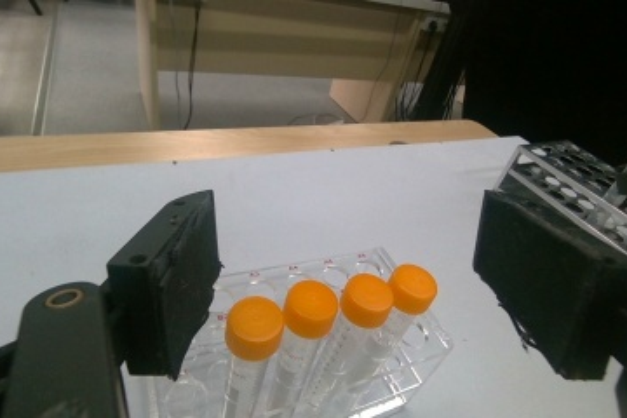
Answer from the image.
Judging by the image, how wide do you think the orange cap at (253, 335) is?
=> ~1.9 cm.
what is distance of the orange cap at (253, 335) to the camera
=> ~13.0 cm.
